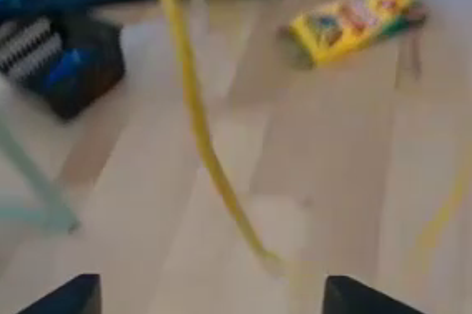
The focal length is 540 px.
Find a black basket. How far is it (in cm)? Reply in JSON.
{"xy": [73, 70], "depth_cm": 52.3}
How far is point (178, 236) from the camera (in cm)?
40.0
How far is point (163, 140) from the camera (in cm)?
47.8
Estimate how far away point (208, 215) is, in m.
0.403
